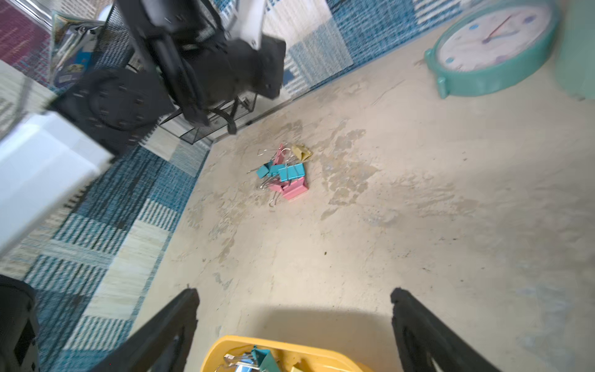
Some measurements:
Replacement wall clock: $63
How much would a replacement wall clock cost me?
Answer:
A replacement wall clock costs $63.
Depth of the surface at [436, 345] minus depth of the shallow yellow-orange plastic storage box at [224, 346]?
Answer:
About -215 millimetres
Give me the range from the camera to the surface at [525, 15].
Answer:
About 264 millimetres
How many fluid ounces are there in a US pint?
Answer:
16 fluid ounces
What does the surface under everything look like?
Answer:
Mottled beige-grey, like worn concrete
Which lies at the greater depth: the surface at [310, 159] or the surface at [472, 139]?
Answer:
The surface at [310, 159]
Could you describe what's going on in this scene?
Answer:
A small pile of colourful binder clips sits on a mottled beige-grey surface, with a teal-rimmed clock near the top right and a yellow container holding more clips at the bottom. Dark gripper fingers reach in from the bottom edge, and a blurry black and white piece of equipment crosses the upper left. Behind the surface is a blue and white patterned covering.
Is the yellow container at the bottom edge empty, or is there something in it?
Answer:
It has something in it
